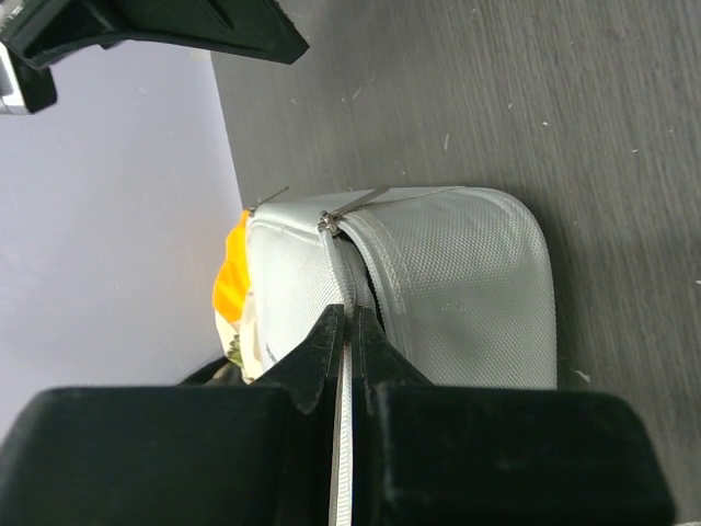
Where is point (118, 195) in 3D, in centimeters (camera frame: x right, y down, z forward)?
(-36.0, -10.8, 66.2)

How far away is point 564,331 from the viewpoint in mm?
213

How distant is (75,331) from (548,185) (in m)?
0.66

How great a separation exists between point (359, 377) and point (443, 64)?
225 millimetres

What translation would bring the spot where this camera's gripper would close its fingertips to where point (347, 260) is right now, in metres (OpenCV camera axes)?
(0.001, -0.019, 0.009)

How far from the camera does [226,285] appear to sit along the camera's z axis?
600mm

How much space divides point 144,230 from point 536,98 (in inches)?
24.74

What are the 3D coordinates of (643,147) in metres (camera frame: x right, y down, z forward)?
(0.114, -0.046, 0.165)

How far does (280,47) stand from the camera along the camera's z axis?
205 millimetres

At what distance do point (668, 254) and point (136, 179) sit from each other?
702 millimetres

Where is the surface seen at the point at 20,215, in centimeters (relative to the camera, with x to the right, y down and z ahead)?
(-46.9, -7.1, 60.1)

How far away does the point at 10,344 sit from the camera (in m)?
0.58

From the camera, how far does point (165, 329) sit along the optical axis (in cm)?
67.4

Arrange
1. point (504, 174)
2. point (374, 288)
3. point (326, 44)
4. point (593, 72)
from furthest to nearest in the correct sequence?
point (326, 44) → point (504, 174) → point (593, 72) → point (374, 288)

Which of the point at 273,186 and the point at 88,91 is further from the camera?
the point at 88,91

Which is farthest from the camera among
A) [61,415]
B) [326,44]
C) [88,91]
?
[88,91]

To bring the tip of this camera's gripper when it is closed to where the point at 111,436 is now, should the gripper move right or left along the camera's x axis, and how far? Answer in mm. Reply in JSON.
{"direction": "left", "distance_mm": 16}

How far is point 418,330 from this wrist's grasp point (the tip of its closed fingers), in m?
0.03

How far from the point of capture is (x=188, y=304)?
2.277 ft

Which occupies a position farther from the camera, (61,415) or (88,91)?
(88,91)

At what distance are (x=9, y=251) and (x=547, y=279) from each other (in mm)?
693

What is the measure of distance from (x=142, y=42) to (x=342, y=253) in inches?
28.93

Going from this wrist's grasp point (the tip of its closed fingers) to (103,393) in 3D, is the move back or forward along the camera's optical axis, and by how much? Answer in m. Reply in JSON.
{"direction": "back", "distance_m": 0.115}

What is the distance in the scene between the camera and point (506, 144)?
223mm

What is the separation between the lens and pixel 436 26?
0.25m

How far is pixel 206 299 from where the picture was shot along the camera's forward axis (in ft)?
2.32

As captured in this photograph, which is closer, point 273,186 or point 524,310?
point 524,310
